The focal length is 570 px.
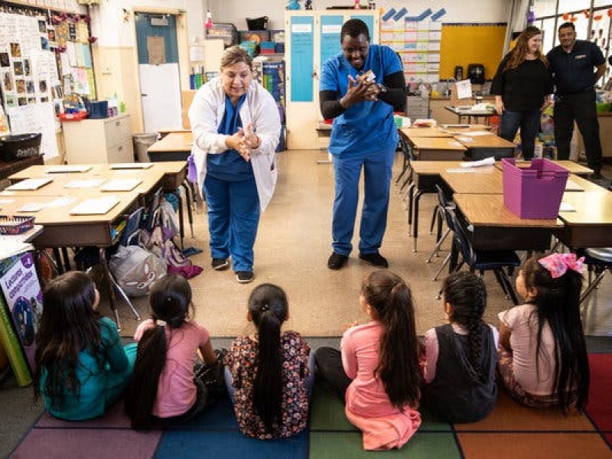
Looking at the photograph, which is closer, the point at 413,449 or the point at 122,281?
the point at 413,449

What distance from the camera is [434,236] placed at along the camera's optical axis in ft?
14.7

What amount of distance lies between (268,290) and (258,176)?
60.6 inches

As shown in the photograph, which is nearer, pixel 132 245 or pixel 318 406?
pixel 318 406

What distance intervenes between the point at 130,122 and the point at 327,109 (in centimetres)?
505

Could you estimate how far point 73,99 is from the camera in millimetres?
6590

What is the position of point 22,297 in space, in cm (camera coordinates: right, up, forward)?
(-122, -29, 244)

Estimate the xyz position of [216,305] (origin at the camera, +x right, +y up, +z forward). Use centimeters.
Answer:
(-52, -44, 329)

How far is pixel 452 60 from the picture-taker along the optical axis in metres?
9.66

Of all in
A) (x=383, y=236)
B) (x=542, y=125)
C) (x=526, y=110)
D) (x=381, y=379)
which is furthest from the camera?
(x=542, y=125)

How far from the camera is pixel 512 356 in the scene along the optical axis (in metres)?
2.31

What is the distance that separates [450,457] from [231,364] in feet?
2.78

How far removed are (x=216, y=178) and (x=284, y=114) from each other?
5.41 metres

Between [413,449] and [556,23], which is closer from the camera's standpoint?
[413,449]

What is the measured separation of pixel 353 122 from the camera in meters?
3.50

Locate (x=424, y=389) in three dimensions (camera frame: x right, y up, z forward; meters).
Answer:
(0.46, -0.61, 2.19)

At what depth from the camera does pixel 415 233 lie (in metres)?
4.12

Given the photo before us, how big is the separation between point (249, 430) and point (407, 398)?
1.96 feet

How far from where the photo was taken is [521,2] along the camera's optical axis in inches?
359

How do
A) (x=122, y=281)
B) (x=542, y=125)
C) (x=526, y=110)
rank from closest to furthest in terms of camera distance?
(x=122, y=281) < (x=526, y=110) < (x=542, y=125)

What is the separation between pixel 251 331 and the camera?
2969mm

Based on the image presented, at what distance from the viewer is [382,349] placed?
196cm

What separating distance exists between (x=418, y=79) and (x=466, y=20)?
1.22 m
